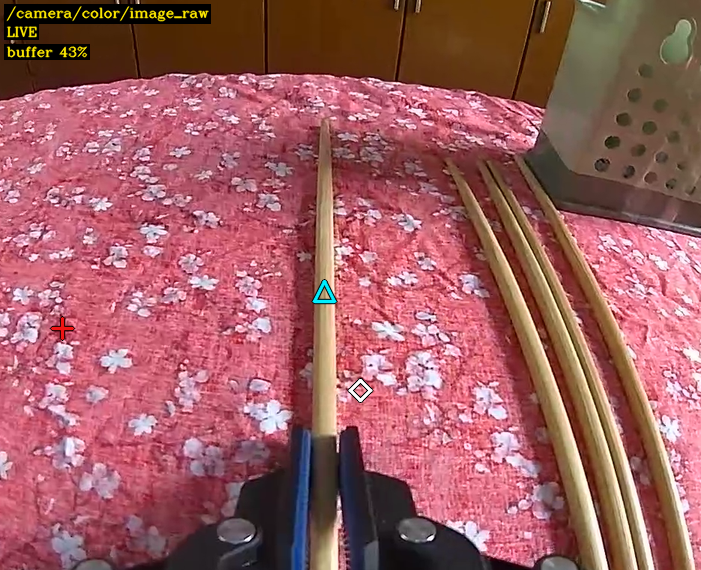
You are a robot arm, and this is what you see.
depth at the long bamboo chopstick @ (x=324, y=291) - 16.2 centimeters.
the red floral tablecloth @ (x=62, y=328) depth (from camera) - 14.3 centimeters.
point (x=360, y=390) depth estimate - 14.1 centimeters.
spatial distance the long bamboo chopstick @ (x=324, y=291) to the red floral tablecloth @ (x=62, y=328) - 9.7 centimeters.
